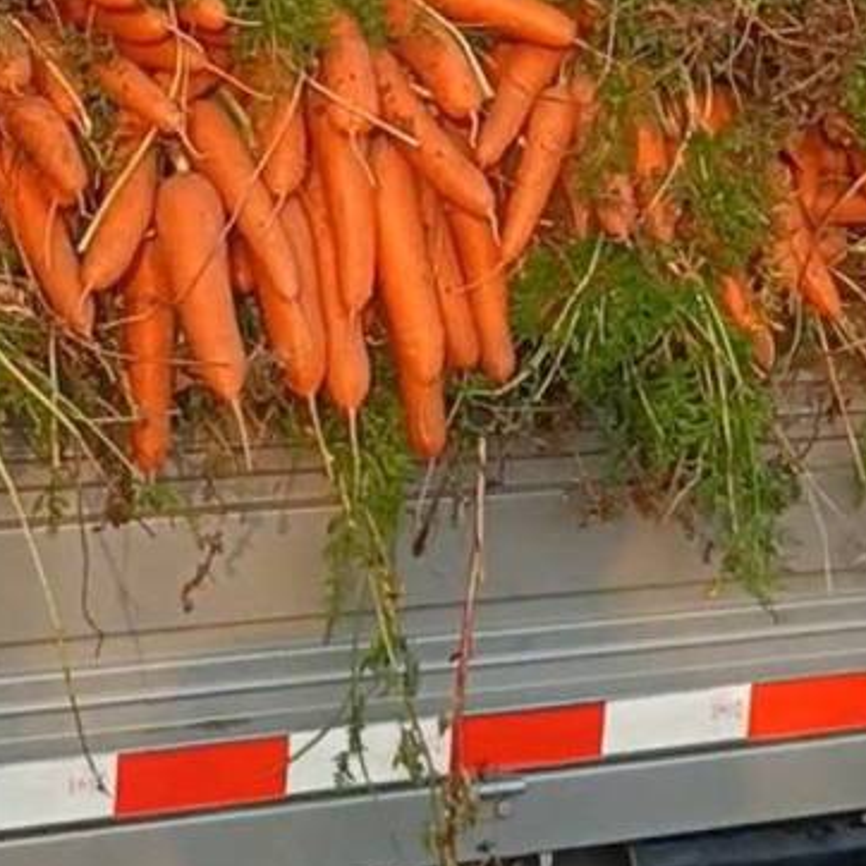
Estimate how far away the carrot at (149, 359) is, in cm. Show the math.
Edges: (149, 239), (149, 476)
Real span: about 25.2 cm
Span in pixels = 476 - 239 = 237 px
Focal length: about 2590 px
Depth = focal length * real span / span in pixels = 2590 * 25.2 / 237 = 275.4 cm
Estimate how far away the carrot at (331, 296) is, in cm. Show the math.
Edges: (318, 175), (345, 417)
Real span: about 26.8 cm
Span in pixels = sqrt((345 - 318)^2 + (417 - 175)^2) = 244 px
Depth = focal length * real span / span in pixels = 2590 * 26.8 / 244 = 284.5 cm
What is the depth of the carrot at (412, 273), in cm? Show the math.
Edges: (378, 138), (423, 378)
Real span: about 27.4 cm
Span in pixels = sqrt((423 - 378)^2 + (378 - 138)^2) = 244 px
Depth = focal length * real span / span in pixels = 2590 * 27.4 / 244 = 290.8 cm
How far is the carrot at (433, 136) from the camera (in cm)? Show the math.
Edges: (374, 67), (494, 220)
Real span: about 22.1 cm
Span in pixels = sqrt((494 - 374)^2 + (220 - 67)^2) = 194 px
Depth = focal length * real span / span in pixels = 2590 * 22.1 / 194 = 295.0 cm
